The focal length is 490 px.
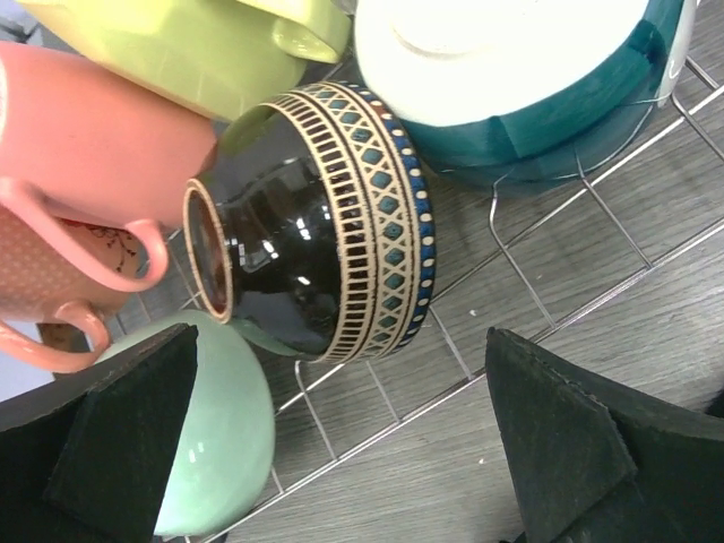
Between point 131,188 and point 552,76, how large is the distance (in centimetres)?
19.0

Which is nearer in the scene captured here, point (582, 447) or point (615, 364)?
point (582, 447)

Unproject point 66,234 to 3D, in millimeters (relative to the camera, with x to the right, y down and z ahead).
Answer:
(-132, -16, 214)

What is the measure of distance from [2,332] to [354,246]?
19.0 centimetres

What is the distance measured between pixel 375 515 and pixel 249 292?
173 mm

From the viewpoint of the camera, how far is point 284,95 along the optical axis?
169 millimetres

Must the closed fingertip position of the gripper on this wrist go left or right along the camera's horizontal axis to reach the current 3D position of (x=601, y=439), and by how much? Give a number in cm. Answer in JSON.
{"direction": "right", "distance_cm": 4.7}

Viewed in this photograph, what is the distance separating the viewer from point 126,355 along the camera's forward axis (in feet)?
0.36

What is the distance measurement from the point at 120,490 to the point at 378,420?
7.24 inches

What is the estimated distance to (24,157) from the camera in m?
0.19

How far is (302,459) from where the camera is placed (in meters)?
0.29

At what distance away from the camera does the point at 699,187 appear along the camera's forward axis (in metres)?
0.20

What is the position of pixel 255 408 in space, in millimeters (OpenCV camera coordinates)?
(-51, 66, 231)

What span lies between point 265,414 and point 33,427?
0.17 metres

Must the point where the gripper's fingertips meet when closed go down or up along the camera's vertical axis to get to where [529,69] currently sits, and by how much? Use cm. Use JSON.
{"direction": "up", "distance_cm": 7.4}

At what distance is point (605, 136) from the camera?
6.03 inches

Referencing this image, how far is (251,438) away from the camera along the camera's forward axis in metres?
0.23

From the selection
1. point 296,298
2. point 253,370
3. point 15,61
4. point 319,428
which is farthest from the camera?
point 319,428

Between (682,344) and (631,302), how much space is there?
25 mm

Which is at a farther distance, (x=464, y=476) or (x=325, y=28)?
(x=464, y=476)

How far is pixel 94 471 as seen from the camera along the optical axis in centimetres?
8.7

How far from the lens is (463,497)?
0.24 meters

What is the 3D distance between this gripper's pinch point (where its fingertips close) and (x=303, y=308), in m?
0.01

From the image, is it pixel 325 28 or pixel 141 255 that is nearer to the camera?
pixel 325 28

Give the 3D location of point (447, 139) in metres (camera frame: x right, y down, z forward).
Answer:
(0.027, -0.042, 0.156)

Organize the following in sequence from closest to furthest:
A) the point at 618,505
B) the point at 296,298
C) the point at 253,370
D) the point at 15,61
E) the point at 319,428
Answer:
the point at 618,505 → the point at 296,298 → the point at 15,61 → the point at 253,370 → the point at 319,428

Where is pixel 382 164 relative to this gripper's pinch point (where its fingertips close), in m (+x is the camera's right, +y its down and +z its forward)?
(0.013, -0.051, 0.001)
